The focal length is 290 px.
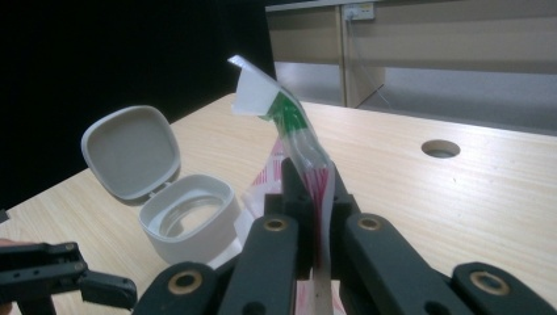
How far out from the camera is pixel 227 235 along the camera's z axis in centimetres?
23.7

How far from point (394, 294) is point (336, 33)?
6.271 feet

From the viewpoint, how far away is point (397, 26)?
1.562 metres

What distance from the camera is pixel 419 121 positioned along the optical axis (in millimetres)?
486

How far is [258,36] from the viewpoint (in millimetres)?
1421

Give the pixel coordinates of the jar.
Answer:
[191, 222]

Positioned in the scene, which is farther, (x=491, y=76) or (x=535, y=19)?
(x=491, y=76)

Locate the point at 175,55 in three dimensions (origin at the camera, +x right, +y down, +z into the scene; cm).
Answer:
(-39.1, -38.9, 108.5)

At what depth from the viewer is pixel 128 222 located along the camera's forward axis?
1.310ft

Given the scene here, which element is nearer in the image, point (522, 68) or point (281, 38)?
point (522, 68)

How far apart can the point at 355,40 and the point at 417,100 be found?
2.203 feet

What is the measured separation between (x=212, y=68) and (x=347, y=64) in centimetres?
96.9

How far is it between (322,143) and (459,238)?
0.245 m

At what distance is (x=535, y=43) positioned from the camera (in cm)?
126.9

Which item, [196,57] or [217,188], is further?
[196,57]

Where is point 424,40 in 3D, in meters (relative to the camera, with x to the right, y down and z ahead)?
(0.791, -0.633, 1.527)

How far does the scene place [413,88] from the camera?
7.241ft

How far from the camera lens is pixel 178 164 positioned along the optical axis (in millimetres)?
281
